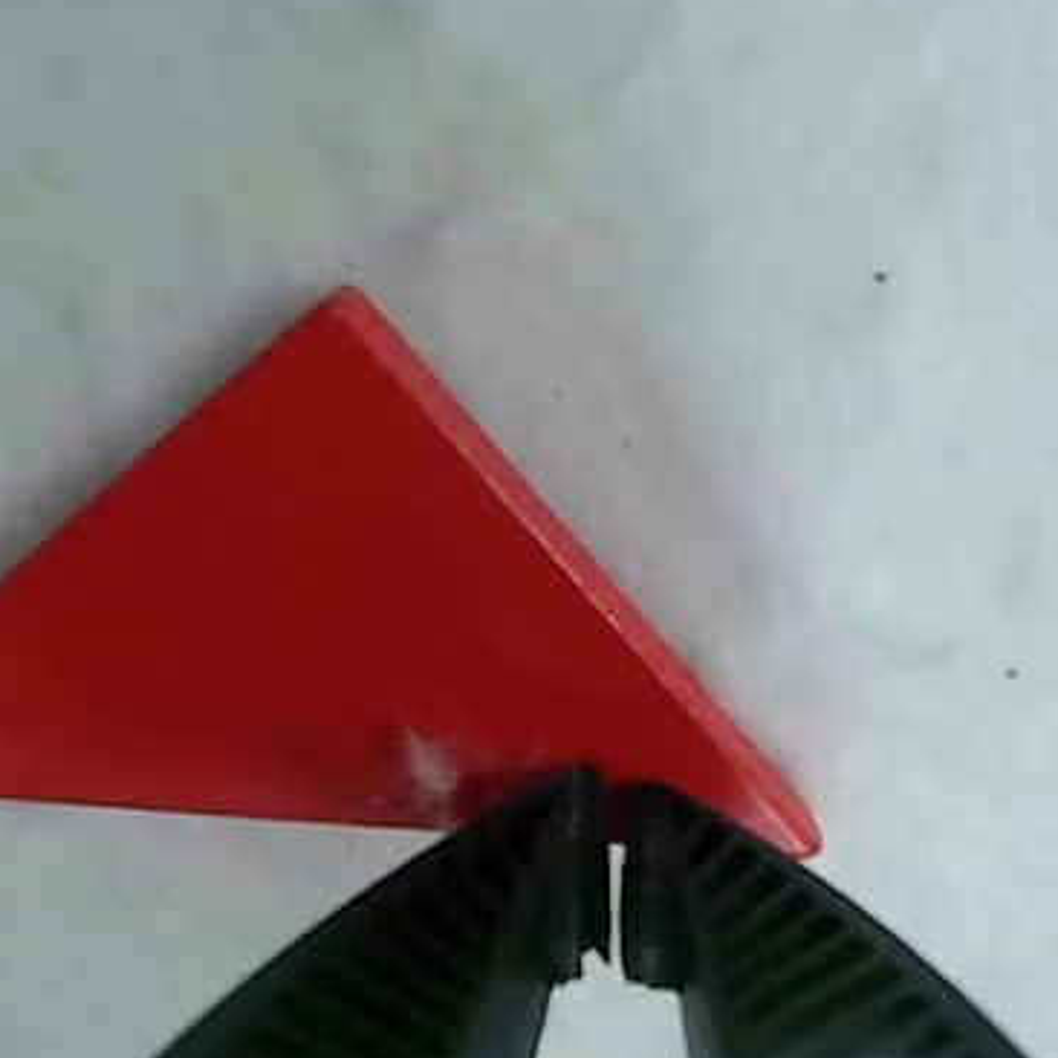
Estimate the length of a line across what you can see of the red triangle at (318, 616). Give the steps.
Real span ≈ 4.8 cm
Endpoints: (304, 818), (341, 291)
Span in pixels = √((341 - 304)² + (818 - 291)²) = 528 px
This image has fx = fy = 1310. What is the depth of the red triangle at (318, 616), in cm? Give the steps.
Distance from the camera = focal length × real span / span in pixels = 1310 × 4.8 / 528 = 11.9 cm
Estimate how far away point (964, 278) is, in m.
0.116
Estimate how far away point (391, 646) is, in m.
0.115
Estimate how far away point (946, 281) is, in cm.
11.6
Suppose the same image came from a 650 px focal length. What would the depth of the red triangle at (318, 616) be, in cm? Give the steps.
Distance from the camera = focal length × real span / span in pixels = 650 × 4.8 / 528 = 5.9 cm
